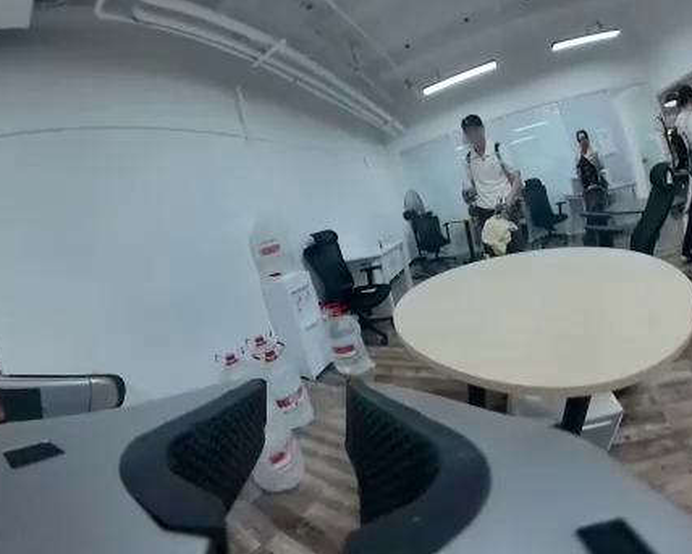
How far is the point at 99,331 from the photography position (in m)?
0.98

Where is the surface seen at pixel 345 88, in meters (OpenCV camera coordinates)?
(0.070, -2.546, 2.851)

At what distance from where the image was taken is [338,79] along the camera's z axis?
262.3 centimetres

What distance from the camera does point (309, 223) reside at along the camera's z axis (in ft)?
8.87

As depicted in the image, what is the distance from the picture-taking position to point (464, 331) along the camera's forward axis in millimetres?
683

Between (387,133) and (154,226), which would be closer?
(154,226)

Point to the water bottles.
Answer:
(280, 444)

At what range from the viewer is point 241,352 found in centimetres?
158.2

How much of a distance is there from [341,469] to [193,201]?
1.99 m

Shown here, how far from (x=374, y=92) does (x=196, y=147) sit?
4.12 metres

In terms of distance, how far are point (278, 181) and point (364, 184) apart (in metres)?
2.04

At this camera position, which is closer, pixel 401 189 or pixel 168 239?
pixel 168 239

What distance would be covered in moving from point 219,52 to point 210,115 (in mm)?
973

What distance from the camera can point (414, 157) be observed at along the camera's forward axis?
521.7 cm

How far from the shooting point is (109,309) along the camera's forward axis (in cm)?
104.2

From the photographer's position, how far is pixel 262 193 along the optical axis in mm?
2175

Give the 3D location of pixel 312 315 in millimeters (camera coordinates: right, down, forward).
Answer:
(-281, 338, 2112)

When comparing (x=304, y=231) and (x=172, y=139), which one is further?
(x=304, y=231)
